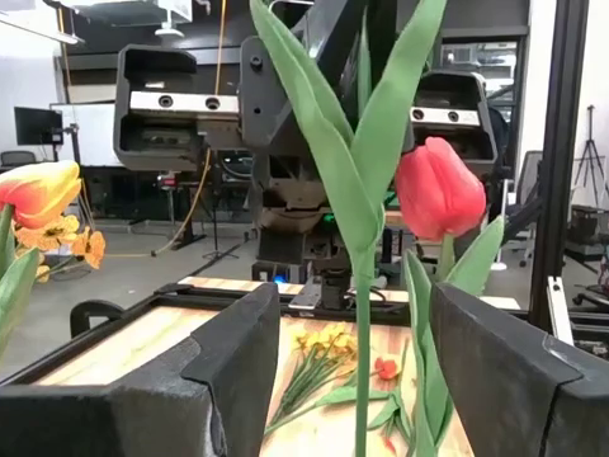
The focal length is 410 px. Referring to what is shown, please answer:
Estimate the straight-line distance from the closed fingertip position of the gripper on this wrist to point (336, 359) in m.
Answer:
0.53

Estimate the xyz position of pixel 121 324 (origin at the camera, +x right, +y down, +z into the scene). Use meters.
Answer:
(-0.332, 0.174, 0.752)

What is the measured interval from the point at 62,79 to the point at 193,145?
5882 millimetres

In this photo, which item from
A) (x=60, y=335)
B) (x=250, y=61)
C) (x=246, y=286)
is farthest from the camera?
(x=60, y=335)

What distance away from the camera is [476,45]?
14.804ft

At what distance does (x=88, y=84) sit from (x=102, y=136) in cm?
63.3

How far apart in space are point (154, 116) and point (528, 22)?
208.71 inches

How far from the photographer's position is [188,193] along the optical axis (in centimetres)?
484.3

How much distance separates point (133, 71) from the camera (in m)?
0.20

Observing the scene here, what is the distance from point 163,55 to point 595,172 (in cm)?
430.6

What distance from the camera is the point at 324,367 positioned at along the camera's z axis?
0.59 m

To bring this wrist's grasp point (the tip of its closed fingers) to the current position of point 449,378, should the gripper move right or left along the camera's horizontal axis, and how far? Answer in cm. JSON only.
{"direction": "right", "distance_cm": 2.0}

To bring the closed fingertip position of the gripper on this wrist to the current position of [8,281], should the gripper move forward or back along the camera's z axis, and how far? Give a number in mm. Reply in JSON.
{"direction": "forward", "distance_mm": 98}

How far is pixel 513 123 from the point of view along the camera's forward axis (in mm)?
4547

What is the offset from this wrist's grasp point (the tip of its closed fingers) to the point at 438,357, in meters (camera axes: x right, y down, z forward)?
(0.019, 0.011, -0.011)

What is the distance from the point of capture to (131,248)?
465.9 centimetres

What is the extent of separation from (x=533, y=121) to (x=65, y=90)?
5.46m

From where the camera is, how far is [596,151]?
11.820 ft

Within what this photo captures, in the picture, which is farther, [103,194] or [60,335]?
[103,194]

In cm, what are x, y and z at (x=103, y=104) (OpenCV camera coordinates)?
(-244.0, -150.2, 505.5)

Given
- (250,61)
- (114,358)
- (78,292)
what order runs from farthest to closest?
(78,292), (114,358), (250,61)

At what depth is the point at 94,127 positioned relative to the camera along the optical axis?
202.28 inches

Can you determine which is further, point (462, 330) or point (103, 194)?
point (103, 194)

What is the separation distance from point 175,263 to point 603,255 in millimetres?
3814

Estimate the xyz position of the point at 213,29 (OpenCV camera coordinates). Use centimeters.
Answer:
(-101.6, -222.7, 464.4)

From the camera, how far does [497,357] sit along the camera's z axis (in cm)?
7.2

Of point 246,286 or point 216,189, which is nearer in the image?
point 246,286
